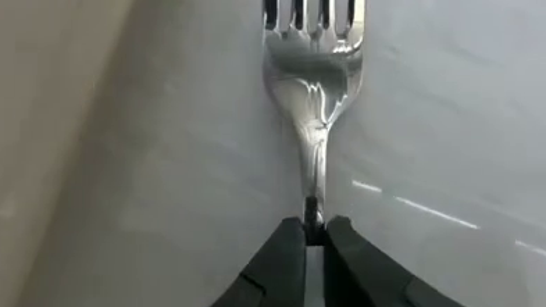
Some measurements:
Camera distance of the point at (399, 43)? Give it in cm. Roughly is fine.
roughly 12 centimeters
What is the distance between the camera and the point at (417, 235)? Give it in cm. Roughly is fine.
roughly 12 centimeters
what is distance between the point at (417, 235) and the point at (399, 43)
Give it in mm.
roughly 52 millimeters
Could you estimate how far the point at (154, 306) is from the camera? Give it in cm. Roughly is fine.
roughly 12 centimeters
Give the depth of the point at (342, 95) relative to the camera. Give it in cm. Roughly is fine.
roughly 11 centimeters
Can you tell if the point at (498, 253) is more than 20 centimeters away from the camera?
no
